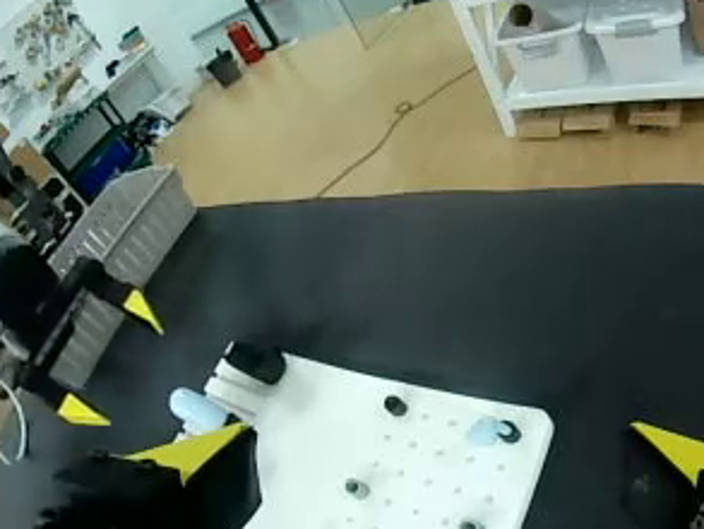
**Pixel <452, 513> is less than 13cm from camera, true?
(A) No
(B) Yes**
A

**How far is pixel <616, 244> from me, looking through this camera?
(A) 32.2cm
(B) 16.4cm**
A

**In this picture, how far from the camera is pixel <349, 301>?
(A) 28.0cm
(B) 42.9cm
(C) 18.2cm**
B

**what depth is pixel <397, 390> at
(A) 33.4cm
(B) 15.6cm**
A

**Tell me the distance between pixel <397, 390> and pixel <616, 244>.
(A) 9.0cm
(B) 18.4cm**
B

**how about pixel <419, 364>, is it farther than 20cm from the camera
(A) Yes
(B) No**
A

